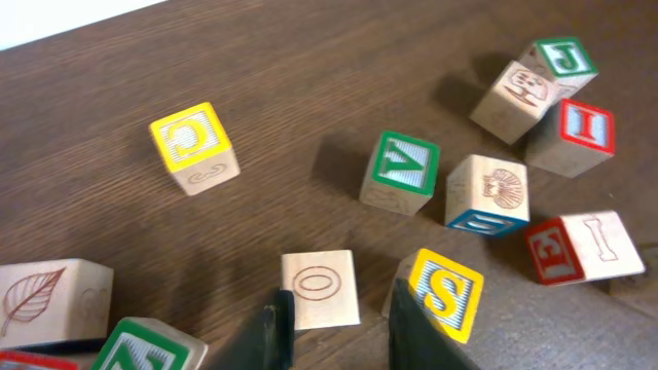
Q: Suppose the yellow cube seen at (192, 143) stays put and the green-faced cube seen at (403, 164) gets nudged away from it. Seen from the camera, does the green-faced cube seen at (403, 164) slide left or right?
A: right
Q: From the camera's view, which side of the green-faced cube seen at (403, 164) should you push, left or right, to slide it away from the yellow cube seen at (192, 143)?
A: left
